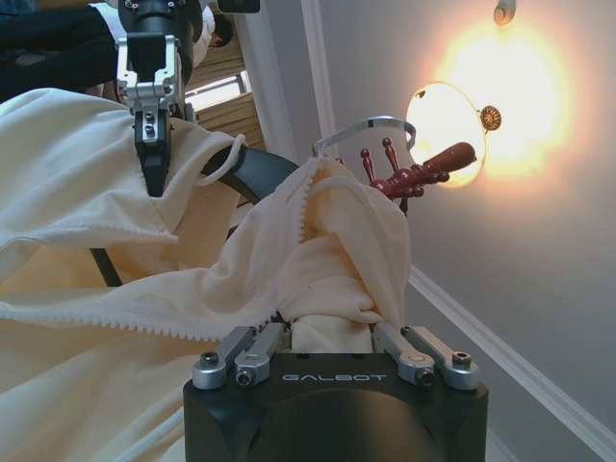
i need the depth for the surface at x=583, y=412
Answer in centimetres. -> 237.6 centimetres
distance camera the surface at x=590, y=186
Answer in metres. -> 1.763 metres
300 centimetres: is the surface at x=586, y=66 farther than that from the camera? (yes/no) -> no
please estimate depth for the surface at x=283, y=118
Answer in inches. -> 190.7 inches
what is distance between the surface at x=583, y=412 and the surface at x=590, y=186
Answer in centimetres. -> 155.5 centimetres
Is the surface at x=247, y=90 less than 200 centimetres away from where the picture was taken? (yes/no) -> no
